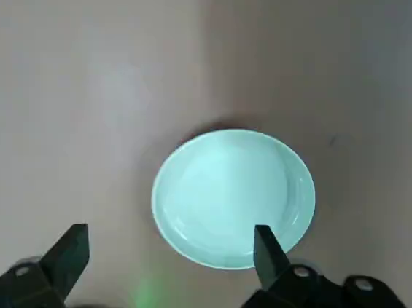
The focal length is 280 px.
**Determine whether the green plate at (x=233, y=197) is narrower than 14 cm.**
no

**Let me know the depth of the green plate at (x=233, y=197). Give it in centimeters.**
The depth is 35.5 cm.

